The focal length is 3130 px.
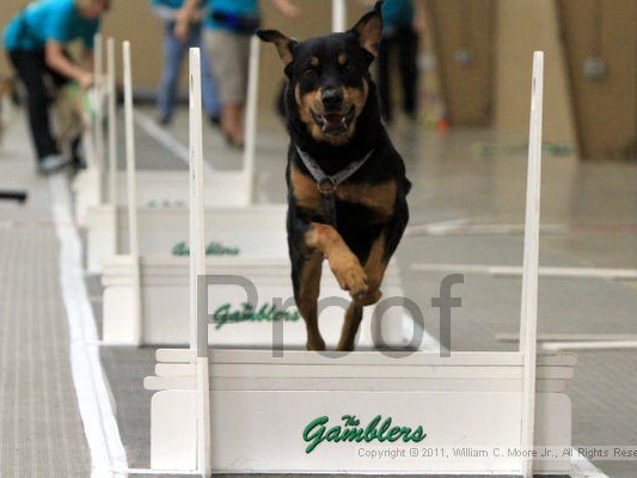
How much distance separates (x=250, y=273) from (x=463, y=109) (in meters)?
31.5

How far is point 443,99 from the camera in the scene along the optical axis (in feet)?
150

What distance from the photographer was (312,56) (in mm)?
10375

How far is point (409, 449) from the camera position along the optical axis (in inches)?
370

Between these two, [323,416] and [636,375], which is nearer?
[323,416]

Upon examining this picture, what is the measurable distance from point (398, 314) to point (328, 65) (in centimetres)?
340

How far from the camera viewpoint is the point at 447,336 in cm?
1386

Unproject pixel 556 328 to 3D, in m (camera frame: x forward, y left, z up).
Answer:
(14.27, -1.09, -0.41)

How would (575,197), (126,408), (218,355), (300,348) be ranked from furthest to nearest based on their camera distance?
(575,197)
(300,348)
(126,408)
(218,355)

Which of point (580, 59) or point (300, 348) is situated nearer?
point (300, 348)

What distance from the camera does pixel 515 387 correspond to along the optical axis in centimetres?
932

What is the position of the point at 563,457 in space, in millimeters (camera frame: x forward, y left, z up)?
(9241, -724, -644)

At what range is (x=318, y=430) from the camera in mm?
9328

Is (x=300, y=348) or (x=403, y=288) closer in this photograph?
(x=300, y=348)

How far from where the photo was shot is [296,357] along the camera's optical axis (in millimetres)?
9211

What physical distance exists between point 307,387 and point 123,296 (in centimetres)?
441

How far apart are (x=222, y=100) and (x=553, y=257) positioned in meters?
15.6

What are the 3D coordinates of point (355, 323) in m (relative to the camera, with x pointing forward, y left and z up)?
(11.75, -0.14, -0.32)

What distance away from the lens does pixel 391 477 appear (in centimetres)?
921

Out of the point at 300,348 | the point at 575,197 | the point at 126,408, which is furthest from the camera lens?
the point at 575,197

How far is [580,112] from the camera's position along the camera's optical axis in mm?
31823

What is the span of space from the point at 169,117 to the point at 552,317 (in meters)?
27.7

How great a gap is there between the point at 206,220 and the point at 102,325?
71.4 inches
